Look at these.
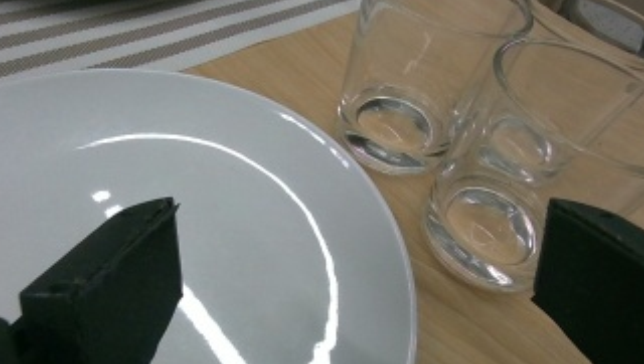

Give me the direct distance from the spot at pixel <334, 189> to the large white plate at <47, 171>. 0.120 meters
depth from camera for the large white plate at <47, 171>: 0.179 meters
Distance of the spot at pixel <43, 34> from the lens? 0.246 meters
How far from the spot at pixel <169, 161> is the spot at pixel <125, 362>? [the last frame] 0.135 meters
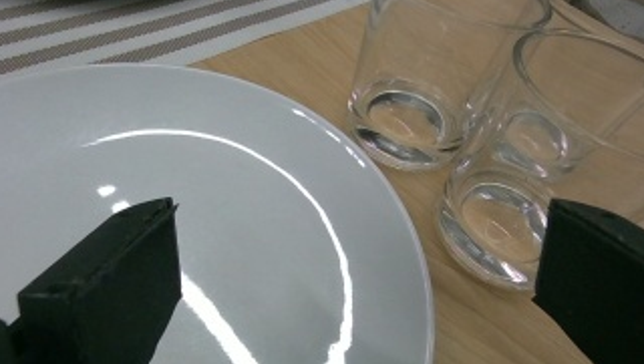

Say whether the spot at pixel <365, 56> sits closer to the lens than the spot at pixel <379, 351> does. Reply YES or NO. NO
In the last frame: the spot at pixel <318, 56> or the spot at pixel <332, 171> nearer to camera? The spot at pixel <332, 171>
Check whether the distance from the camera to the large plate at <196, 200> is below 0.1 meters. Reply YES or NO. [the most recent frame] NO
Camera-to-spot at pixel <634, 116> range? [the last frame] 0.176 meters
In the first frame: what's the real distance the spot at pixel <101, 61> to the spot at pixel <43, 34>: 0.039 meters
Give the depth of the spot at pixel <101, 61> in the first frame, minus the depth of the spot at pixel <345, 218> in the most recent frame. 0.063 meters
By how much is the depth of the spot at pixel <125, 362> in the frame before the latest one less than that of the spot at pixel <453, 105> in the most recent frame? 0.120 meters
